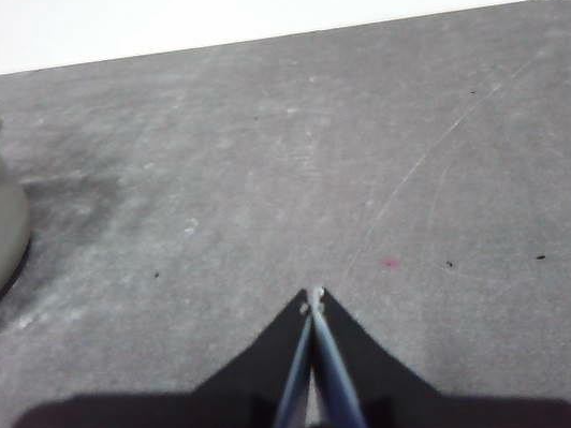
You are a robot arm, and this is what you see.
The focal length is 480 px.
Which one's further back, the point at (81, 310) or the point at (81, 170)?
=> Of the point at (81, 310) and the point at (81, 170), the one with the larger depth is the point at (81, 170).
distance camera the point at (33, 311)
=> The point at (33, 311) lies at roughly 33.4 cm from the camera.
Between the point at (493, 219) and the point at (476, 344), which is further from where the shot was taken?
=> In this photo, of the point at (476, 344) and the point at (493, 219), the more distant one is the point at (493, 219).
